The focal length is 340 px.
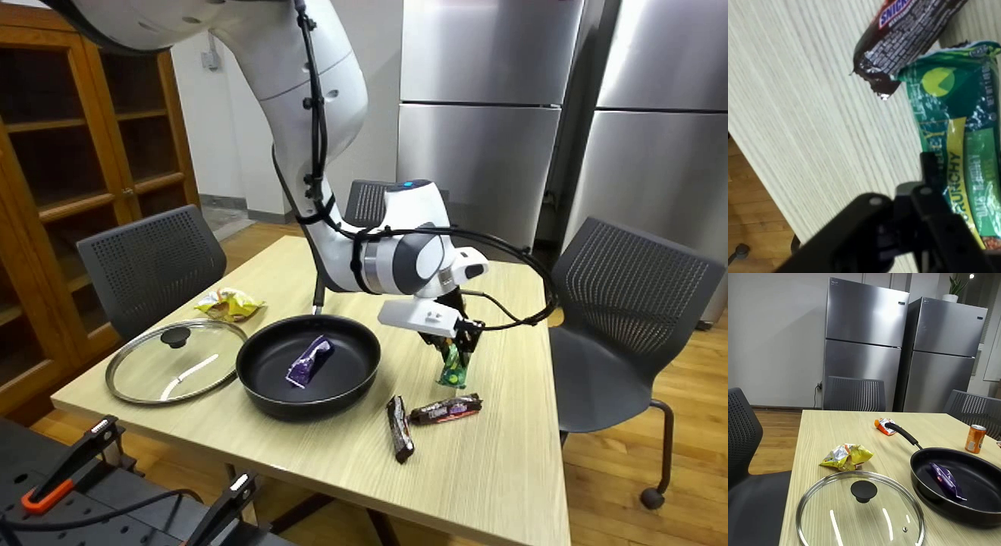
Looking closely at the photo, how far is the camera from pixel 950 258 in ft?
0.266

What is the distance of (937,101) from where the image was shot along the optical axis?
0.143 m

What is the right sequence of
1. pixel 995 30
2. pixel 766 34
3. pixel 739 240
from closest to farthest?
pixel 995 30 → pixel 766 34 → pixel 739 240

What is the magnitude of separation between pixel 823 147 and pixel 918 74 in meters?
0.137

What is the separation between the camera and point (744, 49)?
0.783 ft

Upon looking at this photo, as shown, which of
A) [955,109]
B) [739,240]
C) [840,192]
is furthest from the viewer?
[739,240]

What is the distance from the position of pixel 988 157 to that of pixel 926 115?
3.2cm

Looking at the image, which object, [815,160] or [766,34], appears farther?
[815,160]

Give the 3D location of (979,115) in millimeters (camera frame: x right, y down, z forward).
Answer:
(48, -9, 140)

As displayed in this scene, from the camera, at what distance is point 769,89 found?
0.250 meters

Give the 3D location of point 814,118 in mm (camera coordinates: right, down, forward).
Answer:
(-35, -13, 252)

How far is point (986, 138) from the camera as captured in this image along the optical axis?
0.466 ft

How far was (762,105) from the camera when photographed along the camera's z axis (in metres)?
0.259

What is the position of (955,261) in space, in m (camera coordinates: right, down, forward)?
(0.022, 0.030, 0.080)

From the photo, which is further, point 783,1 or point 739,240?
point 739,240

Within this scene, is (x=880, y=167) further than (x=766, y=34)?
Yes

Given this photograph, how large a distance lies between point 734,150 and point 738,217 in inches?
15.56

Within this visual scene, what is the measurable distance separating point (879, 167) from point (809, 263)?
168mm

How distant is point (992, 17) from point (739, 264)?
1.937 m

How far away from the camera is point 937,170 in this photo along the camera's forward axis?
0.468 feet

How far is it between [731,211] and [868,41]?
1.584m

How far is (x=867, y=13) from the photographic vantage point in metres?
0.199

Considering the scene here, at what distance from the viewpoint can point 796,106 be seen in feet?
0.823
